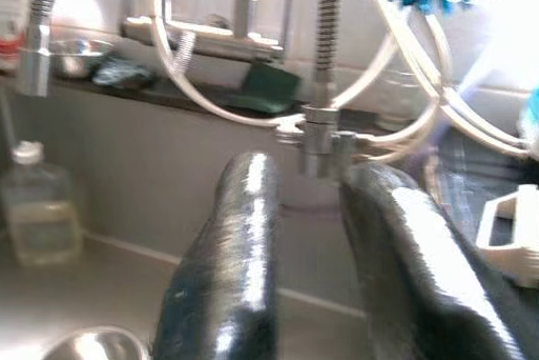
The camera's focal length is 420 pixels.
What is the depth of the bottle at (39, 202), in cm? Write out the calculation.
Physical size ≈ 7.8 cm
Edge pixels: (5, 210), (70, 196)
Size in pixels = √((70 - 5)² + (210 - 196)²) = 66 px
Depth = focal length × physical size / size in pixels = 420 × 7.8 / 66 = 49.6 cm
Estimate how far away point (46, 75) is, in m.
0.315
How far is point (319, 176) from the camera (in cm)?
31.2
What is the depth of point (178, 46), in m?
0.452
